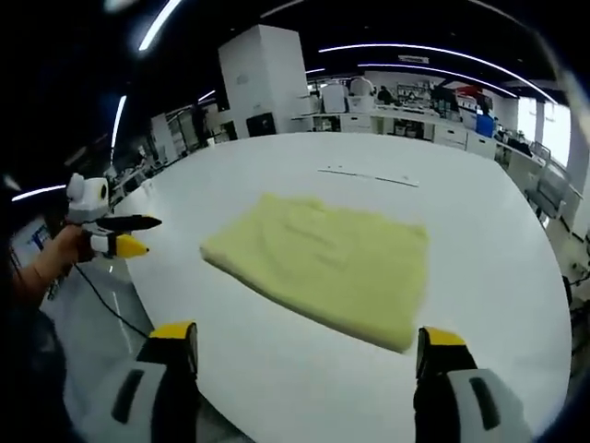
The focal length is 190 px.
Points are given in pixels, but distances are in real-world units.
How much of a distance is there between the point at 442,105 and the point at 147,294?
19.089 feet

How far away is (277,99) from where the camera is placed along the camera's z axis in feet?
7.378

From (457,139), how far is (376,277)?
2279 millimetres

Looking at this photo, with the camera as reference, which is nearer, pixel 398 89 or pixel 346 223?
pixel 346 223

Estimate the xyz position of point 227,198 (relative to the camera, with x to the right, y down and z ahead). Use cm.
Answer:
(-22.1, -11.1, 51.8)

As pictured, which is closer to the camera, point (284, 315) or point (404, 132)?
point (284, 315)

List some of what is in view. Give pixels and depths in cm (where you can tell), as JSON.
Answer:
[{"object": "white pillar", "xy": [263, 83], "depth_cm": 209.8}, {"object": "cable", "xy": [99, 295]}, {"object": "strip", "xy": [369, 175], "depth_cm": 48.7}]

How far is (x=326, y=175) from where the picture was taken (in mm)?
518

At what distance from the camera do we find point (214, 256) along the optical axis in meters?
0.326

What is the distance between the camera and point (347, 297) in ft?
0.748

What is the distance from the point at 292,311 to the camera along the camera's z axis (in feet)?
0.760

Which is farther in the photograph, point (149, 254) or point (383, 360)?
point (149, 254)

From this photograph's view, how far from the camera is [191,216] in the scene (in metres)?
0.484

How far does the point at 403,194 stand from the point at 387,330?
0.324 m

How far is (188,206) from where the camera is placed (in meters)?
0.543

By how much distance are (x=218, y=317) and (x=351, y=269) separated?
19.8cm

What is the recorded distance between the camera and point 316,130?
2.760 metres

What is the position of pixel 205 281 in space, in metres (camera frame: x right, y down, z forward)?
(-0.167, 0.073, 0.292)
